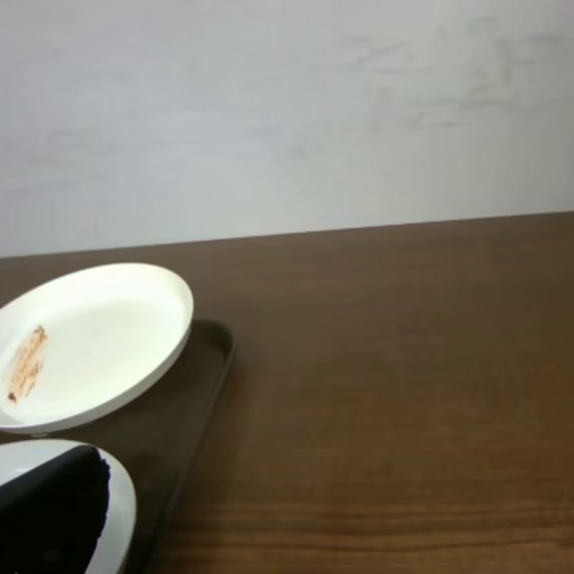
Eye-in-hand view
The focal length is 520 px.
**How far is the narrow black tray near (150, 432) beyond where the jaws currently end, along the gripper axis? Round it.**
About 0.21 m, forward only.

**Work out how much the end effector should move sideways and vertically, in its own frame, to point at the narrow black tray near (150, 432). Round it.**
Go 0.14 m left and 0.17 m down.

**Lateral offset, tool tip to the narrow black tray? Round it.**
0.14 m left or so.

